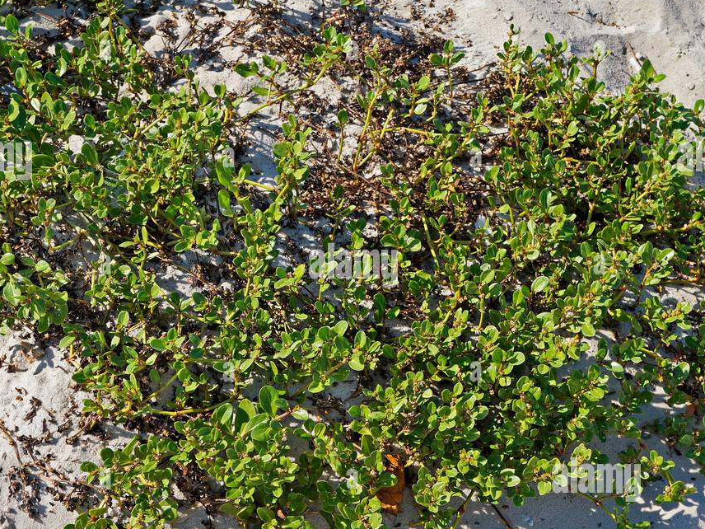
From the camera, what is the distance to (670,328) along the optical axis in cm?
343

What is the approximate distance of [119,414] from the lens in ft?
9.52

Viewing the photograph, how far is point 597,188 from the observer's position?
3541 millimetres

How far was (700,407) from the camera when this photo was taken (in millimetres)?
3223

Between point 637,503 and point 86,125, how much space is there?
2.91m

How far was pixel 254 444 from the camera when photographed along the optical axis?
266cm

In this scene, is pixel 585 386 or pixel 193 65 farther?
pixel 193 65

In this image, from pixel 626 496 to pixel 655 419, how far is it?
45 cm

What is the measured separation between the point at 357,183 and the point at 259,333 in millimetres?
953

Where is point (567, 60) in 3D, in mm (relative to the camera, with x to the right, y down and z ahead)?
(1167, -1101, 4122)

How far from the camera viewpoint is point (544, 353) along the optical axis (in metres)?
3.04

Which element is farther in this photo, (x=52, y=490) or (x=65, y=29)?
(x=65, y=29)

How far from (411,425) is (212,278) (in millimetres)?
1122

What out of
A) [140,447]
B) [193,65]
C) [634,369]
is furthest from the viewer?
[193,65]

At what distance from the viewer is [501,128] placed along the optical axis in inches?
156

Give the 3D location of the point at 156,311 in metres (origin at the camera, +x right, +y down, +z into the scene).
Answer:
(-0.84, 0.20, 3.21)

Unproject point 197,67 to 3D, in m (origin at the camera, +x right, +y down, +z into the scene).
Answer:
(-0.82, -1.04, 4.03)

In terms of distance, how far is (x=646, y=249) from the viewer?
3.27 m

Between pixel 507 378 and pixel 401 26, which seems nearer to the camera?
pixel 507 378

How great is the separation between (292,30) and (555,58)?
55.8 inches

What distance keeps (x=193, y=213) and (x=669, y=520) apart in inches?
93.0

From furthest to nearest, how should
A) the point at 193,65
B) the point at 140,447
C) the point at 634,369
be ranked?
1. the point at 193,65
2. the point at 634,369
3. the point at 140,447

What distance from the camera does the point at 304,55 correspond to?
160 inches
